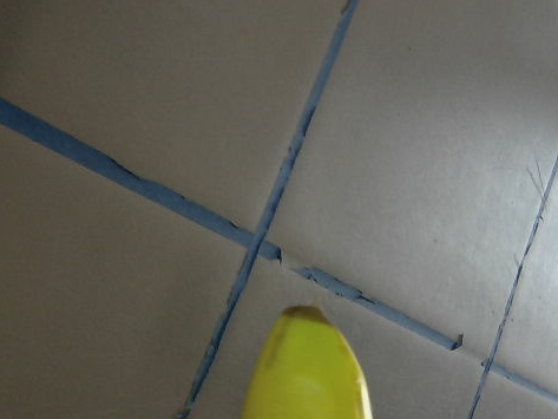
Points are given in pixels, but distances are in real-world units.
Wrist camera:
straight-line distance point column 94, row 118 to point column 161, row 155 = 4.2 cm.
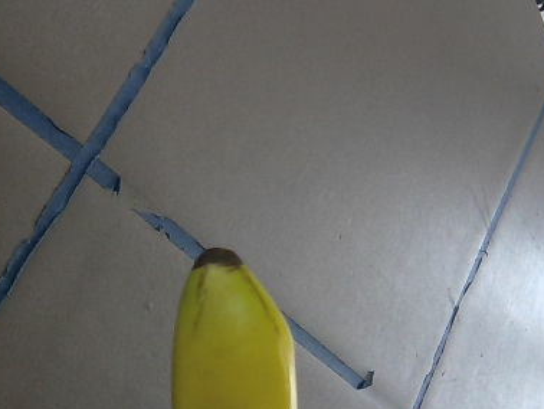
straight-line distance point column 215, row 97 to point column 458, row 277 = 33.2 cm.
